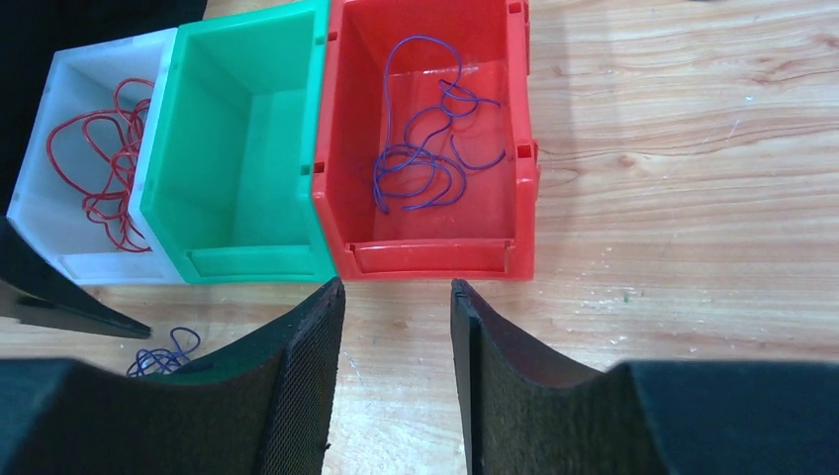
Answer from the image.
Tell me the along-axis distance from the gripper's tips to the red bin at (x=392, y=256). (in cm) No need to be exact.
7 centimetres
Determine whether the white bin at (x=88, y=69) is positioned to the right of the gripper in the frame.
no
Looking at the image, is the green plastic bin at (x=226, y=202) situated on the gripper's left or right?
left
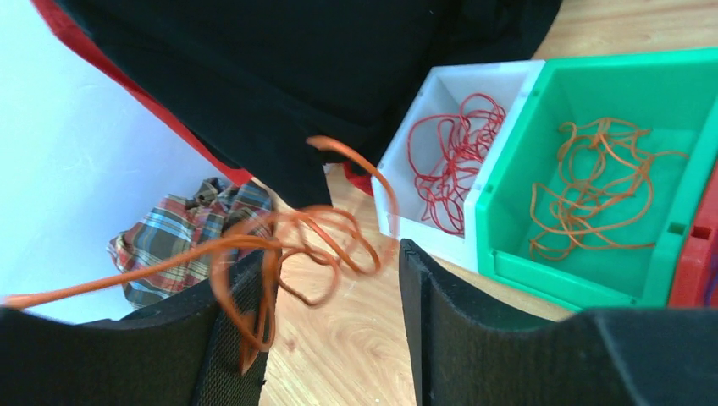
Tell me the along-axis distance from the gripper's tips to the black garment at (x=273, y=72). (in cm) No need to be exact.
22 centimetres
Determine whether the green plastic bin at (x=649, y=89) is positioned to the right of the gripper in the frame.
yes
Looking at the image, is the black garment at (x=273, y=72) situated on the gripper's left or right?
left
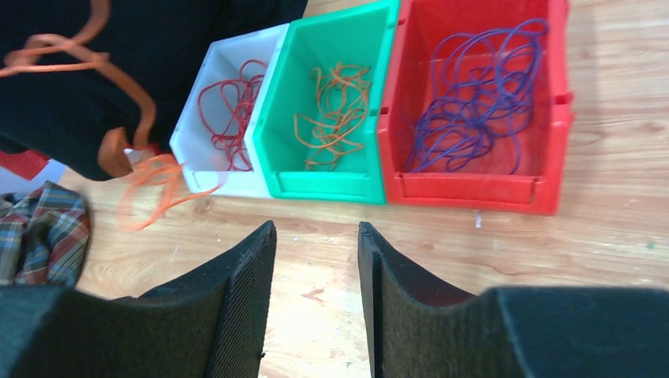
Tell me the along-axis distance from the gripper's tips to the black garment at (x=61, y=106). (in cm) No need to be exact.
17 centimetres
Determine whether the green plastic bin at (x=347, y=35) is positioned to the right of the gripper in the frame.
yes
Looking at the image, is the white bin at (x=259, y=45) situated on the gripper's left or right?
left
